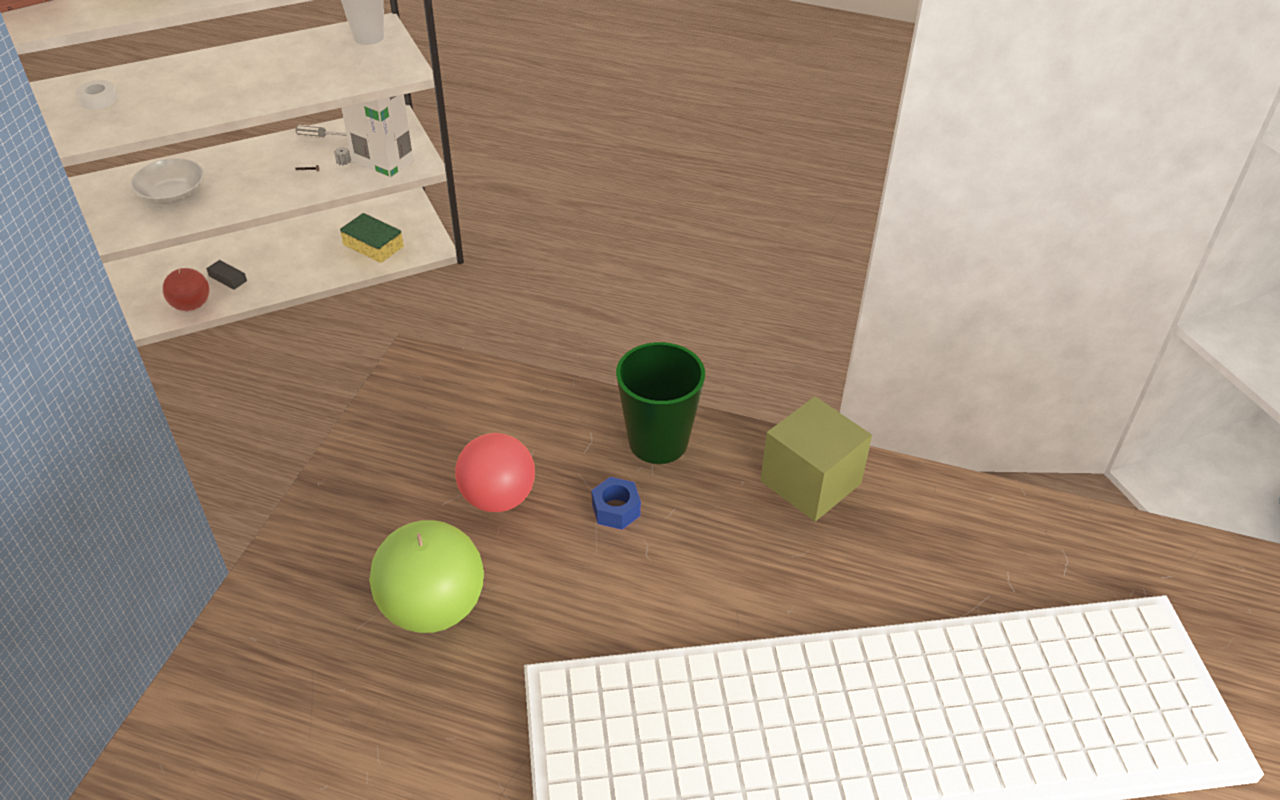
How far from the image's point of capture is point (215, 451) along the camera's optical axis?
1.87 metres

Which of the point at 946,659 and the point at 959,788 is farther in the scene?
the point at 946,659

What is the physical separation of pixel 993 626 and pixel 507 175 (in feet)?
6.10

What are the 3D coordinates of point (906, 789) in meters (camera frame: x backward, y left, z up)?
(-0.677, -0.157, -0.229)

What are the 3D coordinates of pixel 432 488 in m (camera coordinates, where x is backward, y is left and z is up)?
(-0.854, 0.154, -0.066)

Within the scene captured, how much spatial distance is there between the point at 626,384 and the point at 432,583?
22.1 cm

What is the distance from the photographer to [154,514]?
1221mm

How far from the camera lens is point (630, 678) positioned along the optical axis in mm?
727

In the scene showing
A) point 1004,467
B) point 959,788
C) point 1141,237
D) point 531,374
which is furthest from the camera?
point 1004,467

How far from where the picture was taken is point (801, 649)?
0.74 m

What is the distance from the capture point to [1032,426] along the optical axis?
70.14 inches

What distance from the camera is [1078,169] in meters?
1.45

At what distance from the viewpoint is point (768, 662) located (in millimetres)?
733

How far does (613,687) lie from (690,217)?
170.9 centimetres

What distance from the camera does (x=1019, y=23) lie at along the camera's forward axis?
4.295 ft

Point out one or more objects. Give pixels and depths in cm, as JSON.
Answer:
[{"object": "ball", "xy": [495, 472], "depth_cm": 80.0}, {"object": "block", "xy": [815, 458], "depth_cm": 80.7}]

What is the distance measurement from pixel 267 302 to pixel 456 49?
39.19 inches

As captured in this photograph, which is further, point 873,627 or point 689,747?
point 873,627
